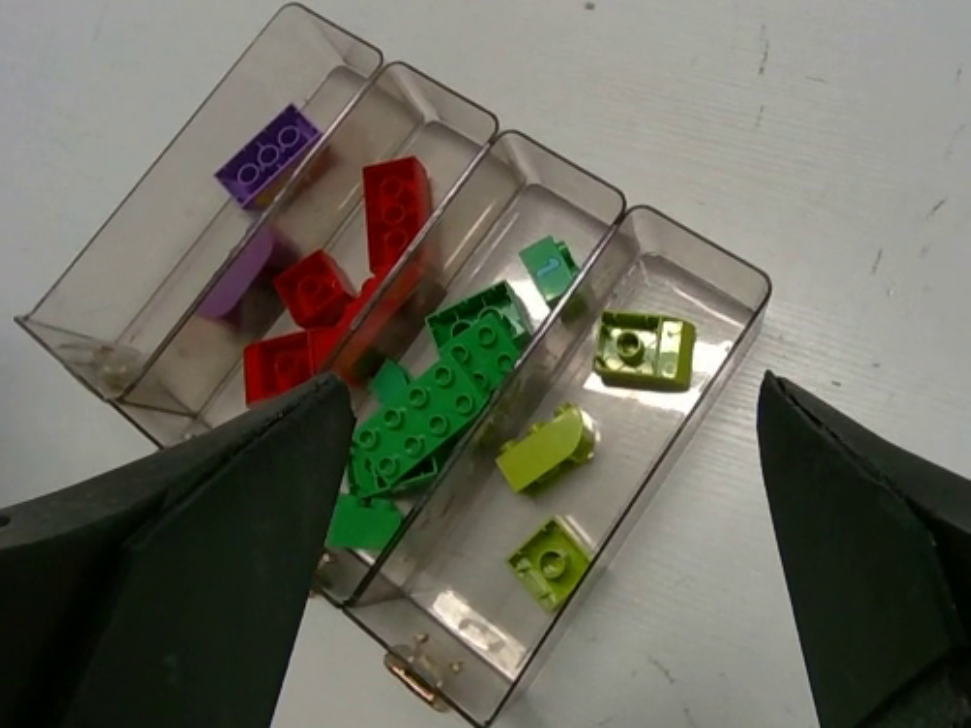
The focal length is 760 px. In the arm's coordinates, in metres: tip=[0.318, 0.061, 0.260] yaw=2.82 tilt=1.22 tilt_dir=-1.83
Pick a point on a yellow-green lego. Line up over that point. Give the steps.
Yellow-green lego: pixel (643, 347)
Spot straight below the gripper: (647, 498)
Gap right in the picture ≈ 0.001 m
Gap up in the picture ≈ 0.071 m
Picture right, in the arm's axes = (cos(yaw), sin(yaw)) = (cos(2.82), sin(2.82)) = (-0.949, 0.316)
Picture up, in the arm's axes = (-sin(yaw), cos(yaw)) = (-0.316, -0.949)
Move = gap right × picture right + gap up × picture up = 0.001 × (-0.949, 0.316) + 0.071 × (-0.316, -0.949) = (-0.023, -0.067) m
New position = tip + move = (0.318, 0.061) + (-0.023, -0.067) = (0.295, -0.006) m
Distance to move = √((-0.023)² + (-0.067)²) = 0.071 m
Lined up before the move (within 0.02 m)? 0.071 ≥ 0.02, so no
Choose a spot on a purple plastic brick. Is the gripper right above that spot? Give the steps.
Purple plastic brick: pixel (285, 138)
Spot straight below the gripper: (647, 498)
Gap right in the picture ≈ -0.210 m
Gap up in the picture ≈ 0.205 m
Picture right, in the arm's axes = (cos(yaw), sin(yaw)) = (cos(2.82), sin(2.82)) = (-0.949, 0.316)
Picture up, in the arm's axes = (-sin(yaw), cos(yaw)) = (-0.316, -0.949)
Move = gap right × picture right + gap up × picture up = -0.210 × (-0.949, 0.316) + 0.205 × (-0.316, -0.949) = (0.135, -0.261) m
New position = tip + move = (0.318, 0.061) + (0.135, -0.261) = (0.453, -0.200) m
Distance to move = √(0.135² + (-0.261)²) = 0.294 m
Lined up (within 0.02 m)? 0.294 ≥ 0.02, so no
